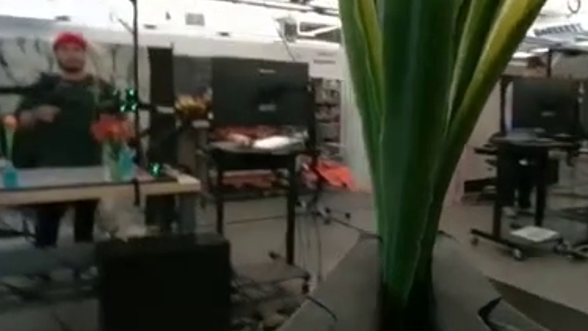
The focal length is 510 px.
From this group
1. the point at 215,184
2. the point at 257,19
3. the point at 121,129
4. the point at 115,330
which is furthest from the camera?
the point at 257,19

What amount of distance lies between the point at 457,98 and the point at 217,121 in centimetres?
310.1

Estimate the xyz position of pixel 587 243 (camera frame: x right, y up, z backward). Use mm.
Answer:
(2363, -634, -3866)

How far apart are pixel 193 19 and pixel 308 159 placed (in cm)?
205.7

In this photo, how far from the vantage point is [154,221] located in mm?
2789

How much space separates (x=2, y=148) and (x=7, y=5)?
124.8 centimetres

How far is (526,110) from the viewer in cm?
387.4

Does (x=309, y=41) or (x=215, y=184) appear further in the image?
(x=309, y=41)

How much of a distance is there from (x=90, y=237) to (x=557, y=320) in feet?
8.668

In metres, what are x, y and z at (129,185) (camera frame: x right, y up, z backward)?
(-0.802, -0.101, -2.587)

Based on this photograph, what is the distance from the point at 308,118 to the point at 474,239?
210.5 cm

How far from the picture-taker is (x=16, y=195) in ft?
7.886

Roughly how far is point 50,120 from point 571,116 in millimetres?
3664

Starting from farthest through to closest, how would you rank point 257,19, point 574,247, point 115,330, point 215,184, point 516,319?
point 257,19 → point 574,247 → point 215,184 → point 115,330 → point 516,319

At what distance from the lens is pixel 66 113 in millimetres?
2824

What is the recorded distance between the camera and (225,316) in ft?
8.488

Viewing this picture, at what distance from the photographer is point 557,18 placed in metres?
4.434

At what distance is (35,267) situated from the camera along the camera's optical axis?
102.35 inches

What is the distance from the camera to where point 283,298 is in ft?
10.594

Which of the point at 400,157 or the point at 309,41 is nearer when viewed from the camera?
the point at 400,157

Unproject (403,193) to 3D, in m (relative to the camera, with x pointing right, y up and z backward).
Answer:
(0.017, -0.004, -0.078)

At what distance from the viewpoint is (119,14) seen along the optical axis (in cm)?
364.3

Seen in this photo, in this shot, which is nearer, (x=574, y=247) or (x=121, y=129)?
(x=121, y=129)
